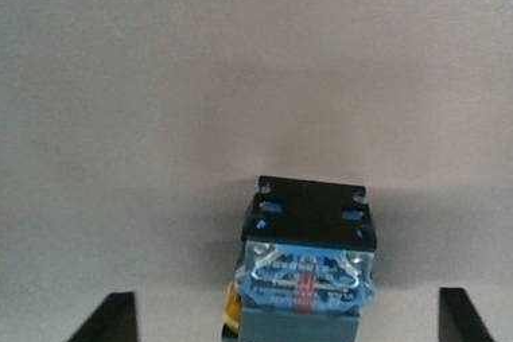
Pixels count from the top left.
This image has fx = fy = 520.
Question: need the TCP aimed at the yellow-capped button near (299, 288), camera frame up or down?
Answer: Nudge it up.

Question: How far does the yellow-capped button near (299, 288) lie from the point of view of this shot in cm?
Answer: 14 cm from the camera.

